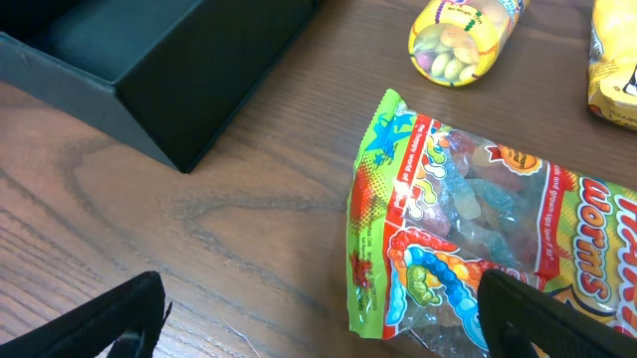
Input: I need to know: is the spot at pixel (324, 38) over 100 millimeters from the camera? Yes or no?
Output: Yes
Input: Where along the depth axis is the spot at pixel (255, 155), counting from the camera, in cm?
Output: 21.0 centimeters
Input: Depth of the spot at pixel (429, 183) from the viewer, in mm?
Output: 171 millimeters
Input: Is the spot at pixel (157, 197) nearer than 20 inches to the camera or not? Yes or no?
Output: Yes
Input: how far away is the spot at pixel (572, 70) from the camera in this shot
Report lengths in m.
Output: 0.234 meters
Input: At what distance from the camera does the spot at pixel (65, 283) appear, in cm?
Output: 17.7 centimeters
